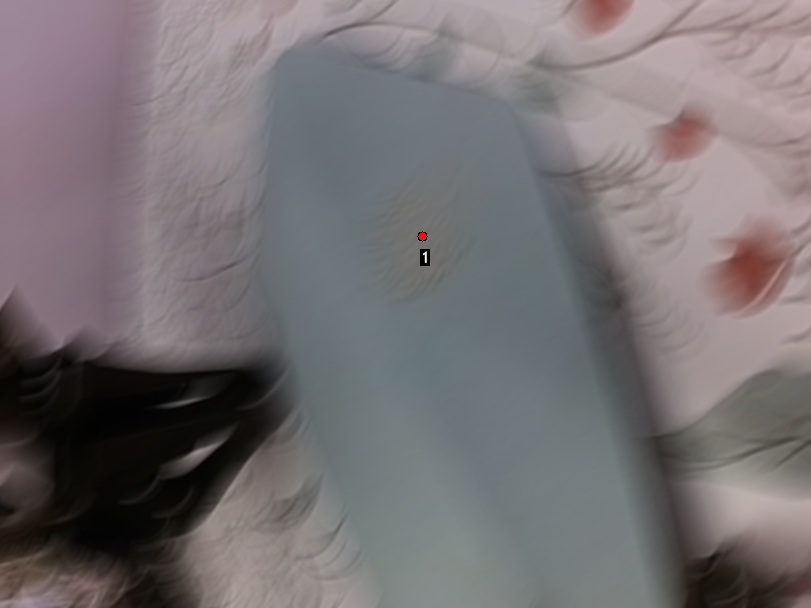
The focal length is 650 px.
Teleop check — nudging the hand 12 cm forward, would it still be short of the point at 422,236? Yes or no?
no
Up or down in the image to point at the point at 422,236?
up
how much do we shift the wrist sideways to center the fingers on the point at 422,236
0.2 cm to the left
